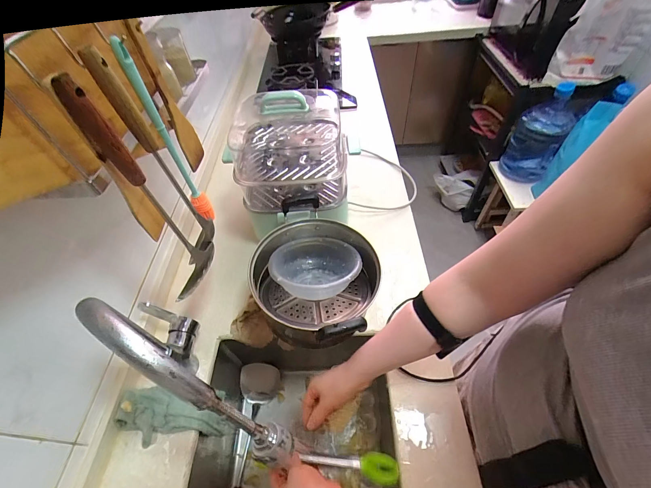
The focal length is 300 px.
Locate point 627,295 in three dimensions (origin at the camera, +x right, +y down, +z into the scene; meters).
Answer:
(0.221, 0.037, 0.219)

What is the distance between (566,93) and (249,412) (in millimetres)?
1458

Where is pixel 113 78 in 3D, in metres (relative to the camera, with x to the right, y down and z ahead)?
(-0.231, -0.180, 0.326)

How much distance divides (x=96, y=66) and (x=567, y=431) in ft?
1.924

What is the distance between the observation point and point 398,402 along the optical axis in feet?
1.712

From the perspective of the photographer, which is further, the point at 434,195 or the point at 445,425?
the point at 434,195

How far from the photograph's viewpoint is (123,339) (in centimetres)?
27.2

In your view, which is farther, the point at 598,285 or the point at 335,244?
the point at 335,244

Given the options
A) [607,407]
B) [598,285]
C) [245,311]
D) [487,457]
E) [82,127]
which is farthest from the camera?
[245,311]

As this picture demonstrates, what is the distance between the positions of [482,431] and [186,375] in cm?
37.2

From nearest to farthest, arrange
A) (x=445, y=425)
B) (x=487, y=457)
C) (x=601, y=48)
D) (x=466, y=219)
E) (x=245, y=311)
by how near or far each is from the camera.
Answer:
(x=487, y=457)
(x=445, y=425)
(x=245, y=311)
(x=601, y=48)
(x=466, y=219)

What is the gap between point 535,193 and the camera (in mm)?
1295

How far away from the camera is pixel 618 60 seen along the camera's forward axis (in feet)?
3.455

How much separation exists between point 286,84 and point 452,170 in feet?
4.499

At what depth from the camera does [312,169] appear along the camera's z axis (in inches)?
24.28

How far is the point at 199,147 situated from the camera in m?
0.540

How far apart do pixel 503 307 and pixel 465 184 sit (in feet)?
5.030

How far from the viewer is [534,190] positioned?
1.307 metres

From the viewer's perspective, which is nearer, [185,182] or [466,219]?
[185,182]

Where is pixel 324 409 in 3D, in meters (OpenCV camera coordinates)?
(-0.001, 0.260, 0.470)

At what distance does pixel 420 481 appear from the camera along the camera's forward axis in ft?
1.498

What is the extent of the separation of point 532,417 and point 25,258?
71.3cm

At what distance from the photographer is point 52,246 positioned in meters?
0.486
